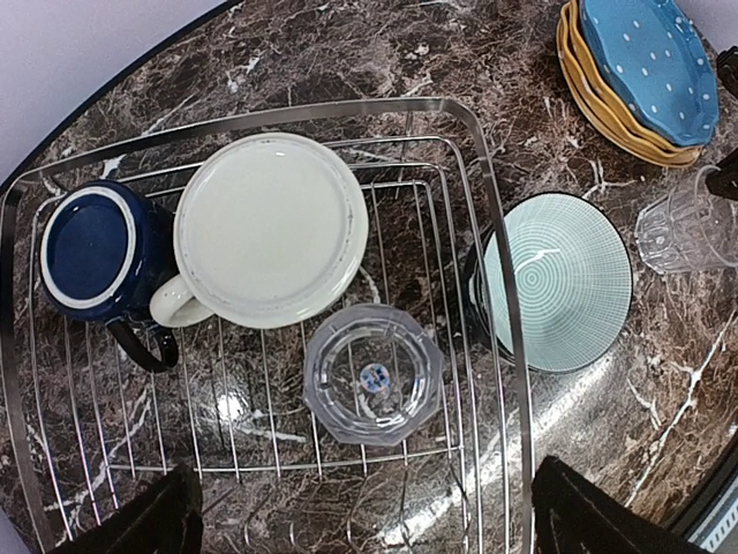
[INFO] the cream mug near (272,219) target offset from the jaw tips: left by 45 millimeters, up by 36 millimeters, forward by 121 millimeters
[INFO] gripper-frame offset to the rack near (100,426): left by 228 millimeters, down by 144 millimeters, forward by 138 millimeters
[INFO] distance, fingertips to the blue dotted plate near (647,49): 416 millimeters
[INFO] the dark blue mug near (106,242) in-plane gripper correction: left by 141 millimeters, up by 29 millimeters
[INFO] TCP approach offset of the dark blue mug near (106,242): 114 millimeters
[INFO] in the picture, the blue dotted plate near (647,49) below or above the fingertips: above
